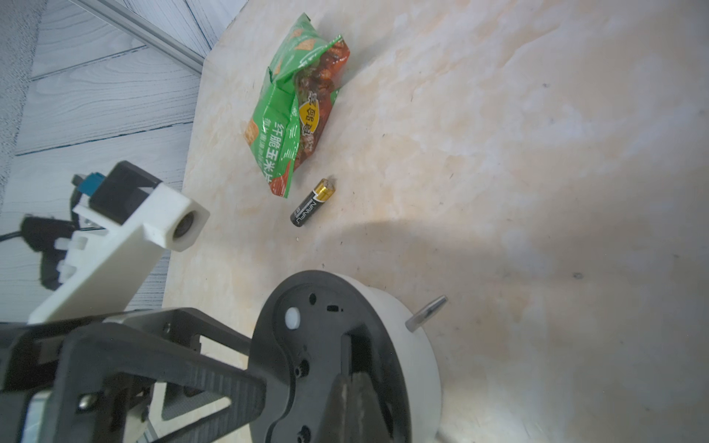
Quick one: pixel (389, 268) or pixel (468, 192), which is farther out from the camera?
pixel (389, 268)
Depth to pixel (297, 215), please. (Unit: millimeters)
223
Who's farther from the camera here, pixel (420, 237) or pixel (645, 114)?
pixel (420, 237)
